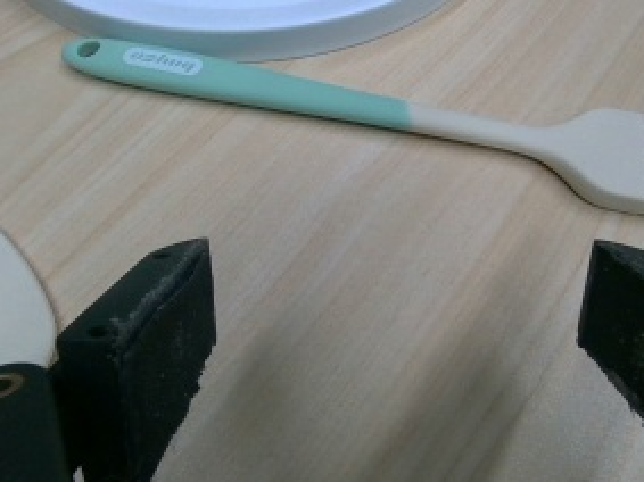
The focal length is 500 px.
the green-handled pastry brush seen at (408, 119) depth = 14.2 centimetres
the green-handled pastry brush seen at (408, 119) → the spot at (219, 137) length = 5.6 centimetres
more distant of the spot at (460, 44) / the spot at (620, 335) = the spot at (460, 44)
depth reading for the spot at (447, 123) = 14.1 centimetres
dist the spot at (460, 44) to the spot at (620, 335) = 11.5 centimetres
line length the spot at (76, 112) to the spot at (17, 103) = 1.9 centimetres
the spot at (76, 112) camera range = 15.3 centimetres
